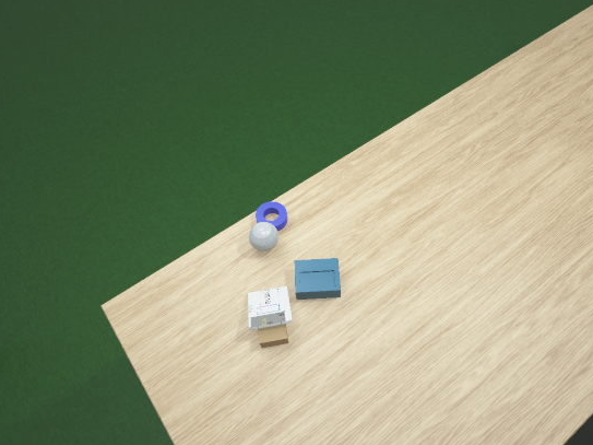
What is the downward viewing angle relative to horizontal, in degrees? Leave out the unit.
55
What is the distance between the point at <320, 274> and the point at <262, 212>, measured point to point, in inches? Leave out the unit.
7.3
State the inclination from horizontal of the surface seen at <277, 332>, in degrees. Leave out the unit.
1
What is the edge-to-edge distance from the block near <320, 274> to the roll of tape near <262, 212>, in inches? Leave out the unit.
3.6
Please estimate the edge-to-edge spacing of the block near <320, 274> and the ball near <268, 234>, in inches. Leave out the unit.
2.0
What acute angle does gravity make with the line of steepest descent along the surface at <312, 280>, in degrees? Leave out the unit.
90
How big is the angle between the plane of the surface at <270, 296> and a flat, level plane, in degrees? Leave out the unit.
24
